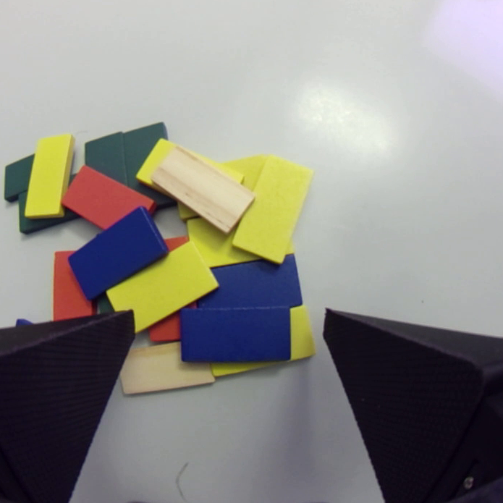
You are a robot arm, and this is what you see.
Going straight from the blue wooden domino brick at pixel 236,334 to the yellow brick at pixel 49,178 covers 11.1 cm.
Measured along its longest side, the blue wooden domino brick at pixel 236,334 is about 4.2 cm.
